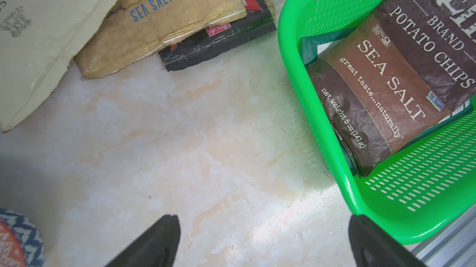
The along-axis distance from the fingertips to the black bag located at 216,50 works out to 18.8 cm.
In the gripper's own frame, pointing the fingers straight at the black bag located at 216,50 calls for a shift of 5.4 cm left and 5.0 cm up.
